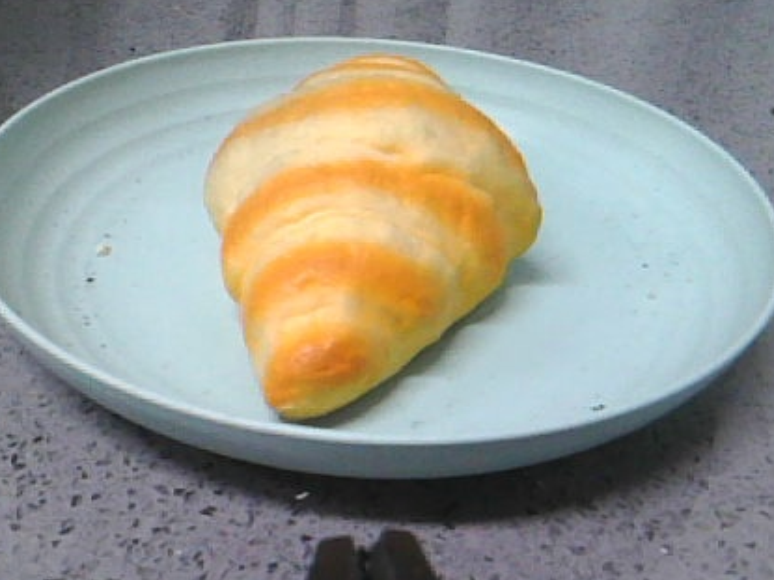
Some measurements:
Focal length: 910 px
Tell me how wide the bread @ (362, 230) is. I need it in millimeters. About 76 millimeters.
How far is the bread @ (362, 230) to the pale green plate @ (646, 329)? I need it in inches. About 3.2 inches.
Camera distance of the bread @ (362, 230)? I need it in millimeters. About 196 millimeters.
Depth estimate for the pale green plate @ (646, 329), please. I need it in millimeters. About 229 millimeters.
